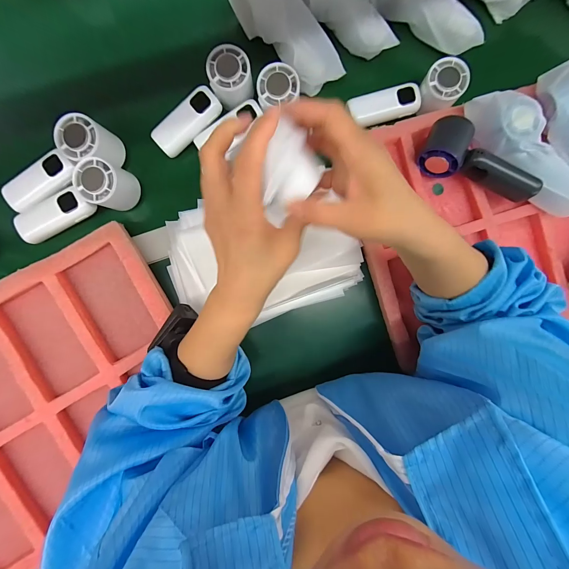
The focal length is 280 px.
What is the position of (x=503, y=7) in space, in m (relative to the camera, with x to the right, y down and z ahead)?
(0.316, -0.399, 0.409)

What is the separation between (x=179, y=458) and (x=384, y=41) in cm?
54.5

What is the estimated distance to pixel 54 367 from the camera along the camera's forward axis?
38.6 centimetres

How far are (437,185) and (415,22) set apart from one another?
8.92 inches

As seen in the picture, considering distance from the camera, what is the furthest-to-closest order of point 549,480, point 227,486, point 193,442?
point 193,442 → point 227,486 → point 549,480

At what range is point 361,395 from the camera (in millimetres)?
302

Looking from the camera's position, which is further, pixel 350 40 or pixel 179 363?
pixel 350 40

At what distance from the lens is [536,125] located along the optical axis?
0.355 metres

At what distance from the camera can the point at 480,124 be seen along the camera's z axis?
367mm

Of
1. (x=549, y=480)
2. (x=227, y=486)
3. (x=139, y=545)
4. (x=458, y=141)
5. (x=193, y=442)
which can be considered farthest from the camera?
(x=458, y=141)

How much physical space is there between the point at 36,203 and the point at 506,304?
558mm

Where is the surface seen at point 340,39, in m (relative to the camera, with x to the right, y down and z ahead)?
(0.080, -0.346, 0.401)

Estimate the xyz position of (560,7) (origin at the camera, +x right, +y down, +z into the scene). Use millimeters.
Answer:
(425, -426, 436)

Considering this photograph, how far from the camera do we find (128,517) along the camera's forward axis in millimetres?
203

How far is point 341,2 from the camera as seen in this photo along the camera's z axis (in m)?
0.367

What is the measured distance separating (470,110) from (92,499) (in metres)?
0.602

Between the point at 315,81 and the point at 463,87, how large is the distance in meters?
0.193

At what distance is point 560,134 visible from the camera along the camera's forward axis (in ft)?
1.219

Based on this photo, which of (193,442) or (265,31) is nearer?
(193,442)

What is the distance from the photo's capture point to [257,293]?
25.7 centimetres

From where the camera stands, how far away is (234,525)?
0.179 m

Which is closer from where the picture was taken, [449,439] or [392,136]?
[449,439]

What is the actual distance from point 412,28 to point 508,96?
181 mm
